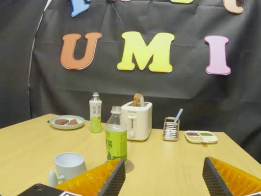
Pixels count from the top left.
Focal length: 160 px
Query: Work out how far the spot at (218, 181) is from the camera's viewpoint. Use centimeters. No need to be exact. Number only.
Result: 9
Query: Camera-to-spot at (129, 7) range (centimeters)? No need to be exact. Number only.
Result: 100
Query: Need depth of the spot at (164, 78) from the camera. Use centimeters. No need to be exact. Number only.
Result: 96
Query: Is it more than 60 centimetres from the camera to the spot at (235, 102)? Write 1 for yes and 0 for no.
Result: 1
Query: camera to the spot at (35, 126) distance pls
Use centimeters. No need to be exact. Number only.
Result: 75
